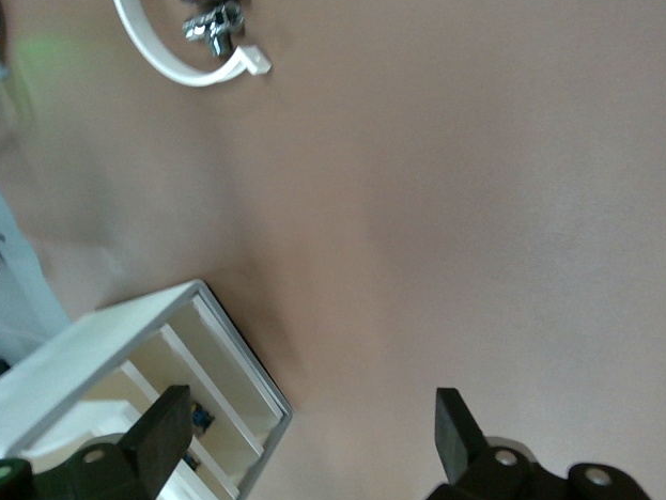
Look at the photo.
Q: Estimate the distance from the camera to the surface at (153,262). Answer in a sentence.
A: It's about 63.1 centimeters away.
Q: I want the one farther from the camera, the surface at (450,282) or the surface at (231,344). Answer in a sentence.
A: That would be the surface at (231,344).
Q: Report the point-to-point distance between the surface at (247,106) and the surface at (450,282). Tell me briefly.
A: Estimated: 27.4 centimeters.
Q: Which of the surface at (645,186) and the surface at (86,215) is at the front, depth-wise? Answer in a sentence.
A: The surface at (645,186) is closest.
